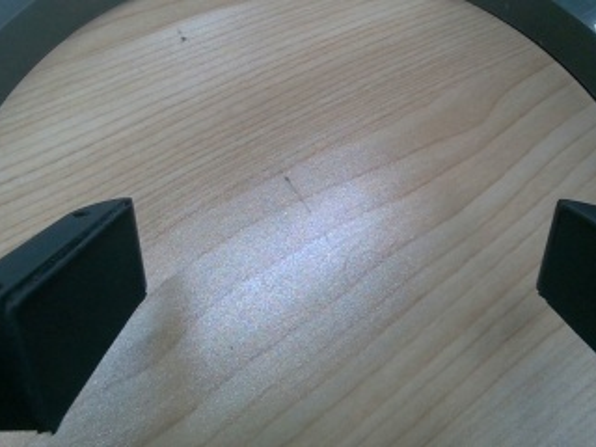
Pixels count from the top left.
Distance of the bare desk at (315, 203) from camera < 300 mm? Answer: Yes
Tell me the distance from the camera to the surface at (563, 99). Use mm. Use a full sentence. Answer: The camera depth at the surface at (563, 99) is 151 mm.
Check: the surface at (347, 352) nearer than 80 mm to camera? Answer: No
